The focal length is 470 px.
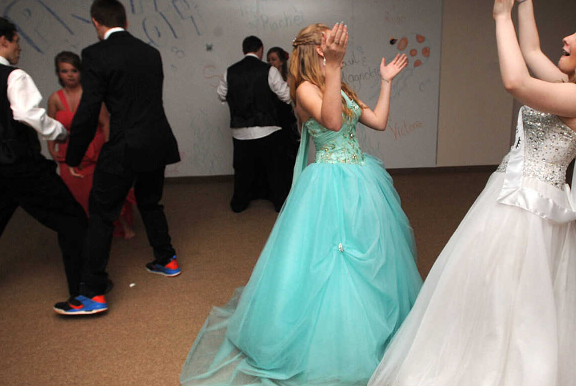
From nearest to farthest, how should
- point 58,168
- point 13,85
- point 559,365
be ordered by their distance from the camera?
1. point 559,365
2. point 13,85
3. point 58,168

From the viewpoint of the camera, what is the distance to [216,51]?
5302 mm

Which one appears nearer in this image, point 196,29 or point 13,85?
point 13,85

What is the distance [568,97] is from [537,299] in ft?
2.04

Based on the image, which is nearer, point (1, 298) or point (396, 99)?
point (1, 298)

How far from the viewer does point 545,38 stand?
18.9 ft

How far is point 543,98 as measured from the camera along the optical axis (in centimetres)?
126

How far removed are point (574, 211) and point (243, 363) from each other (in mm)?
1379

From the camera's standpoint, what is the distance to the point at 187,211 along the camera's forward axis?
173 inches

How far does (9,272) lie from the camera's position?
314 cm

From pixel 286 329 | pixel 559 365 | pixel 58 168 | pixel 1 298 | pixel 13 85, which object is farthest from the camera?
pixel 58 168

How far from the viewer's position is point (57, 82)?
5263mm

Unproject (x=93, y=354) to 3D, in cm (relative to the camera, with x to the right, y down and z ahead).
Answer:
(-87, 73, 218)

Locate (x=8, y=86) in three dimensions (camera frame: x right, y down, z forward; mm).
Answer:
(-1276, -486, 2287)

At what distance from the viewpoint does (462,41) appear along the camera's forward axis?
555cm

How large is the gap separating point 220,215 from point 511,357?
312 centimetres

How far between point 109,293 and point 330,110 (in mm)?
1808

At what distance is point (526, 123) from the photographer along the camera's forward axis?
4.83ft

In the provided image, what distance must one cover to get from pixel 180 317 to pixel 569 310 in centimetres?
180

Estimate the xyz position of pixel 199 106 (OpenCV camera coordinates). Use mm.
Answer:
(-989, -972, 5427)

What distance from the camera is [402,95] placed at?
5.57 metres

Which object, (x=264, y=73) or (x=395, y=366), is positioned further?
(x=264, y=73)

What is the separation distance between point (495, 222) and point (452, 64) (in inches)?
182
